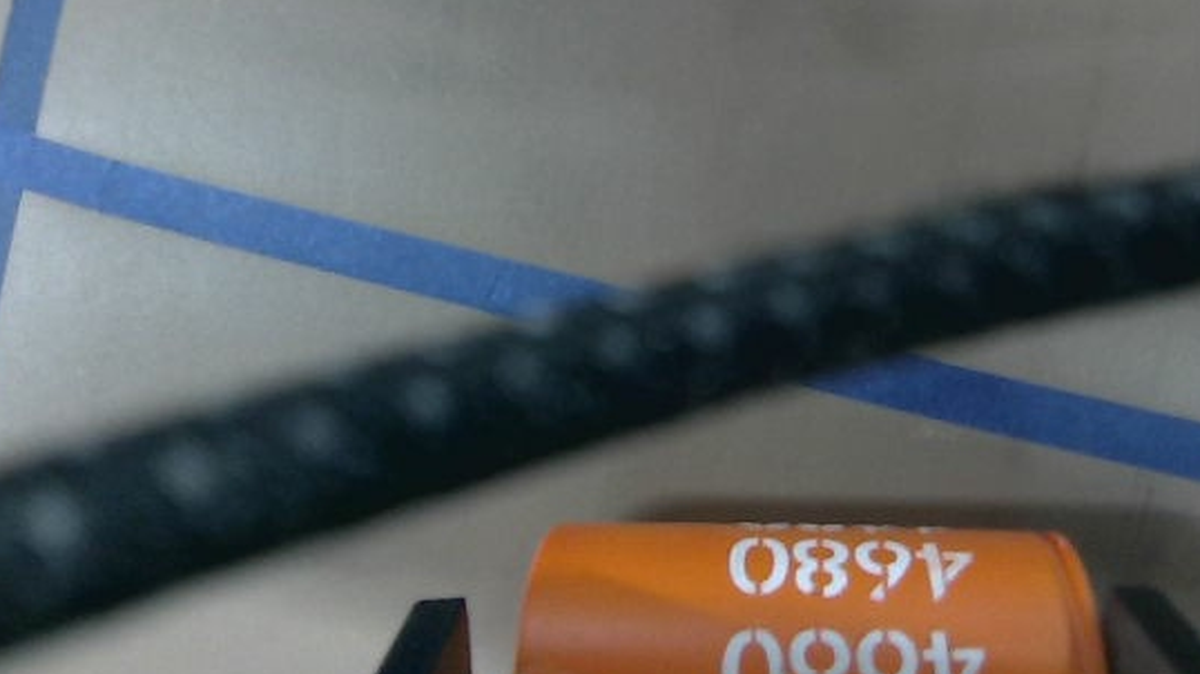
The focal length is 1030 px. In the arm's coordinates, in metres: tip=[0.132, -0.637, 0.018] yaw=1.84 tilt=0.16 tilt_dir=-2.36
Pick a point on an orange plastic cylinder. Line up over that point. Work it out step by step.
Orange plastic cylinder: pixel (688, 648)
Where the gripper would land: (777, 616)
Error right in the picture ≈ -0.012 m
Error up in the picture ≈ 0.002 m
Picture right, in the arm's axes = (cos(yaw), sin(yaw)) = (cos(1.84), sin(1.84)) = (-0.266, 0.964)
Picture up, in the arm's axes = (-sin(yaw), cos(yaw)) = (-0.964, -0.266)
Move = error right × picture right + error up × picture up = -0.012 × (-0.266, 0.964) + 0.002 × (-0.964, -0.266) = (0.001, -0.012) m
New position = tip + move = (0.132, -0.637) + (0.001, -0.012) = (0.133, -0.649) m
Length of the move = √(0.001² + (-0.012)²) = 0.012 m
Lined up already (within 0.02 m)? 0.012 < 0.02, so yes
